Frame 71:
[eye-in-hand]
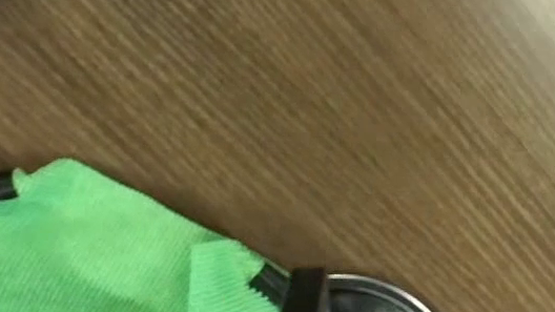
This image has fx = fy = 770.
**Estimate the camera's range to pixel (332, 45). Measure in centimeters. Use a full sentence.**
The estimated depth of pixel (332, 45) from the camera is 28.0 cm.

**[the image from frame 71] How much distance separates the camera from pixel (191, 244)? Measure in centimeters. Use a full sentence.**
Pixel (191, 244) sits 29.1 cm from the camera.

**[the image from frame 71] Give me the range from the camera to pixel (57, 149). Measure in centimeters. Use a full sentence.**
The distance from the camera to pixel (57, 149) is 29.8 cm.

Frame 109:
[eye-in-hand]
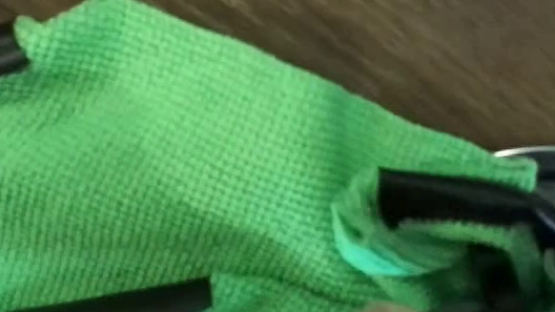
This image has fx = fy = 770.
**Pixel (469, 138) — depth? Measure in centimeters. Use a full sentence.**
The estimated depth of pixel (469, 138) from the camera is 16.3 cm.

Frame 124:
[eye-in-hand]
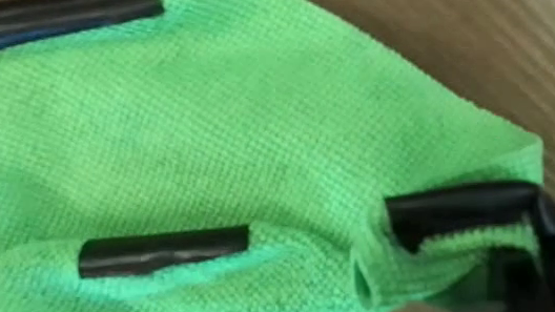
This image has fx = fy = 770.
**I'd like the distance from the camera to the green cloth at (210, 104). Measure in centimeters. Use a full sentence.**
Relative to the camera, the green cloth at (210, 104) sits at a depth of 20.2 cm.

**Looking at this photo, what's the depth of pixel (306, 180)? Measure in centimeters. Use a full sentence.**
Pixel (306, 180) sits 19.3 cm from the camera.

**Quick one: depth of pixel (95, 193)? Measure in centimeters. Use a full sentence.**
From the look of it, pixel (95, 193) is 21.1 cm from the camera.

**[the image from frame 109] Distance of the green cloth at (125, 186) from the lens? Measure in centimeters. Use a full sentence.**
The green cloth at (125, 186) lies at roughly 16.7 cm from the camera.

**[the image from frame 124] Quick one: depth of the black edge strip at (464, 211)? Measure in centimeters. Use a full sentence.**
Relative to the camera, the black edge strip at (464, 211) sits at a depth of 17.1 cm.

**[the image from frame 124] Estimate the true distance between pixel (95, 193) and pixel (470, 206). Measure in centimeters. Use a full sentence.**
The straight-line distance between pixel (95, 193) and pixel (470, 206) is 9.9 cm.

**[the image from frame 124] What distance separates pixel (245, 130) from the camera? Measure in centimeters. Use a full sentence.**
The estimated depth of pixel (245, 130) from the camera is 19.9 cm.

